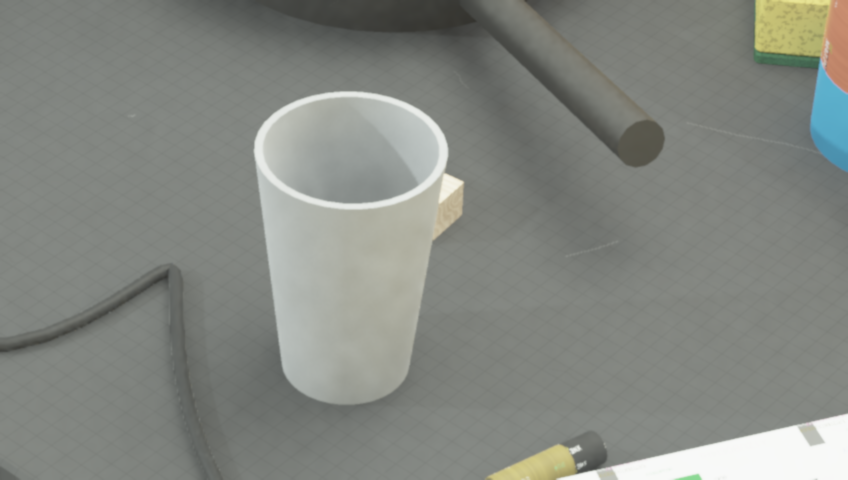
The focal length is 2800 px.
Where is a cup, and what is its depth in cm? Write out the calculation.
Location: (348, 250)
Opposite edges: (343, 92), (382, 396)
Apparent size = √((382 − 343)² + (396 − 92)²) = 306 px
True size ≈ 12.5 cm
Depth = focal length × true size / apparent size = 2800 × 12.5 / 306 = 114.4 cm
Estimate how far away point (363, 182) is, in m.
1.13
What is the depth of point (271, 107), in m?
1.28
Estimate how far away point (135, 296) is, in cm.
117.4
